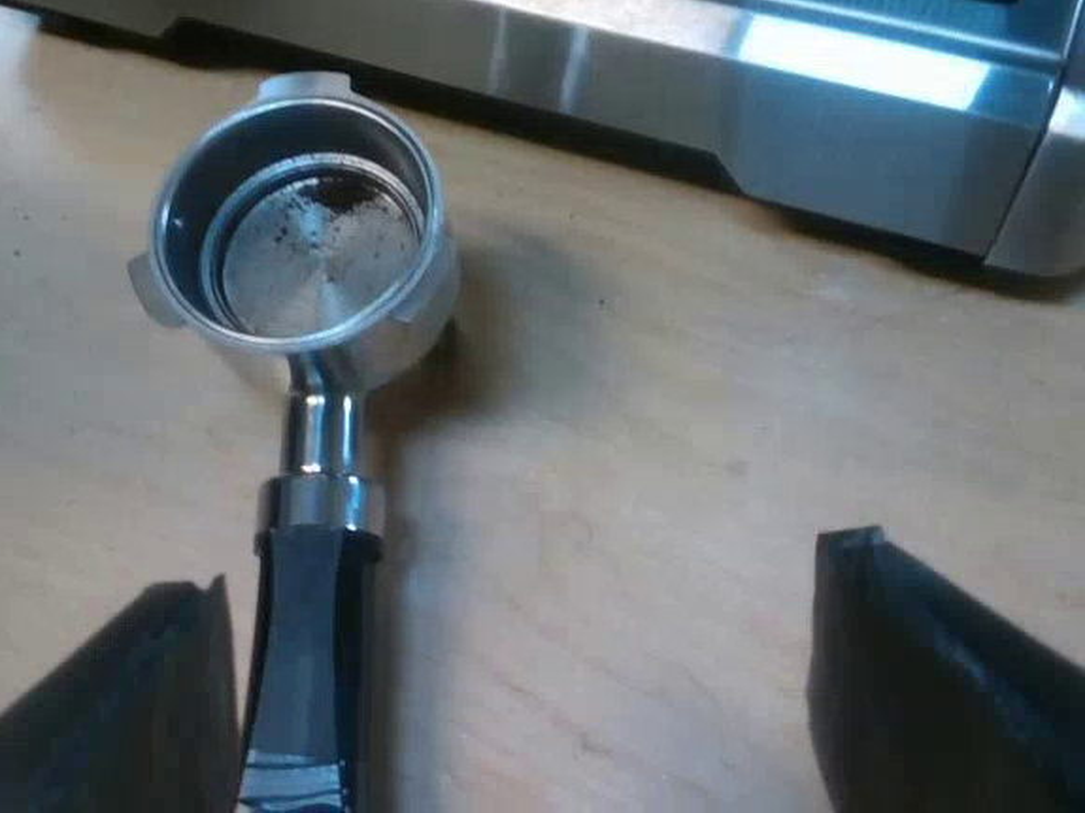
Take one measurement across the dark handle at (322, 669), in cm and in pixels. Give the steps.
Actual size ≈ 2.2 cm
Edge pixels: (254, 666), (369, 672)
Size in the image = √((369 - 254)² + (672 - 666)²) = 115 px
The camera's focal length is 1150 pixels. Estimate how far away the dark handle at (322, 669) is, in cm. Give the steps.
Distance = focal length × actual size / size in the image = 1150 × 2.2 / 115 = 22.0 cm
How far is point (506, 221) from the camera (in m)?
0.302
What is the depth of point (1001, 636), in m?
0.088
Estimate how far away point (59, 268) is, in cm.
31.0
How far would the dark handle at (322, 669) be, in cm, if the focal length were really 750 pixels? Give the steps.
Distance = focal length × actual size / size in the image = 750 × 2.2 / 115 = 14.3 cm
